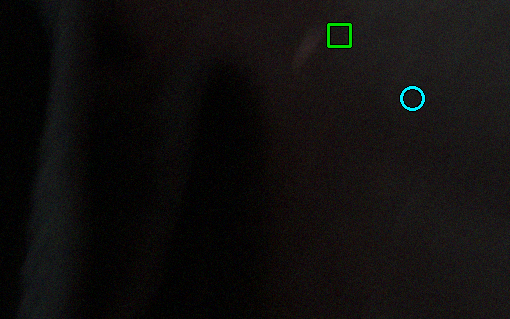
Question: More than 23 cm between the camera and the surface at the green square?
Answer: no

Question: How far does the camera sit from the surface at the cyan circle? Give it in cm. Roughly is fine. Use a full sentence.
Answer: In this image, the depth of the surface at the cyan circle is roughly 11 cm.

